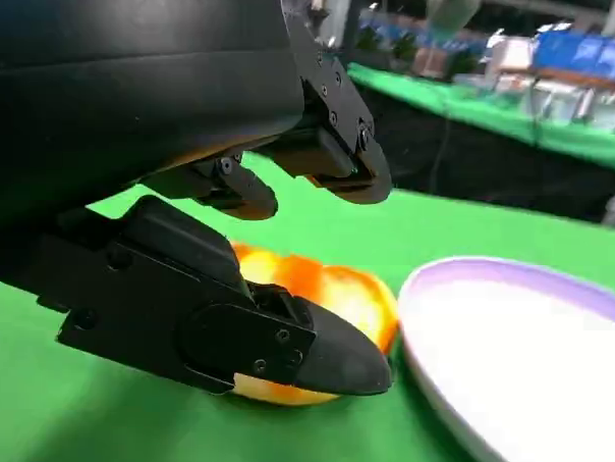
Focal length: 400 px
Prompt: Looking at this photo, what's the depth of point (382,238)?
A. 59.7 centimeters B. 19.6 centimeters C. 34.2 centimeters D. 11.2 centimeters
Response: C

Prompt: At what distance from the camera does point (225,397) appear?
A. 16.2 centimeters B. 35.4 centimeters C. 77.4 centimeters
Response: A

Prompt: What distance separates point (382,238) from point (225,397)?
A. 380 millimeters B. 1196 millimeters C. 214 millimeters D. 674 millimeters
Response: C

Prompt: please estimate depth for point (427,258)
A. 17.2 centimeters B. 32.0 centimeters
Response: B

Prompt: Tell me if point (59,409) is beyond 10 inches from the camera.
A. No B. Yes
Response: A

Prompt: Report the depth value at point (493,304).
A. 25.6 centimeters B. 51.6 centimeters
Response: A

